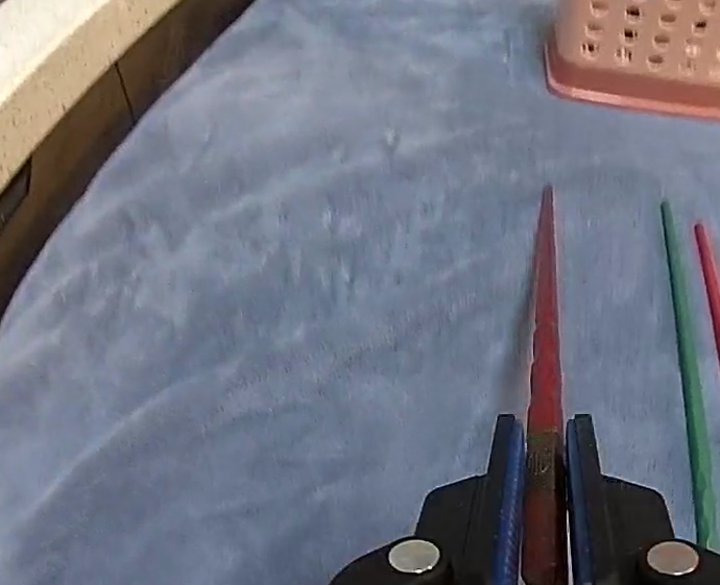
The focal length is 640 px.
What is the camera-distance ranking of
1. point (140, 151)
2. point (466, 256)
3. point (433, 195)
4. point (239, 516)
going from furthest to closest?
point (140, 151) > point (433, 195) > point (466, 256) > point (239, 516)

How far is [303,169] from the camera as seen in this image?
0.326 m

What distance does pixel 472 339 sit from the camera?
0.260 m

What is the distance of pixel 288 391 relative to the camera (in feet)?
0.834

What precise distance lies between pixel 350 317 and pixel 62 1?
301mm

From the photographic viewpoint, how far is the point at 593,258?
27.8cm

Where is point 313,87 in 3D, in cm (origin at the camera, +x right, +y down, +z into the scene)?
(-3.1, -12.0, 36.8)

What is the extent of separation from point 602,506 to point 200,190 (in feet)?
0.921

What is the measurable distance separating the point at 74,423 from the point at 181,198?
0.127 meters

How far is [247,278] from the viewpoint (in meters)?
0.289

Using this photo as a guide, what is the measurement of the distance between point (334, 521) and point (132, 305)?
0.137 meters

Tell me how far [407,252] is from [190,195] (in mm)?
120

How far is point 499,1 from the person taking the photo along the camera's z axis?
16.53 inches

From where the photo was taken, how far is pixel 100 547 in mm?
222

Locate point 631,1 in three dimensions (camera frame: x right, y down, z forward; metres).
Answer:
(0.136, -0.155, 0.291)

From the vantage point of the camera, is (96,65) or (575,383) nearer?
(575,383)

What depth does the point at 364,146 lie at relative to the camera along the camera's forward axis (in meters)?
0.333

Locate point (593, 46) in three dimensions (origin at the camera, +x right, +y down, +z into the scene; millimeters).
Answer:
(126, -141, 327)

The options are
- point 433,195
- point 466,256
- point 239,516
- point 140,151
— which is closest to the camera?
point 239,516

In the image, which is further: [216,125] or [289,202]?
[216,125]

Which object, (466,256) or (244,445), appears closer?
(244,445)

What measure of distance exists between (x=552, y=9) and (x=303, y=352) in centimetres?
31.1

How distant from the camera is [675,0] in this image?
0.933 ft
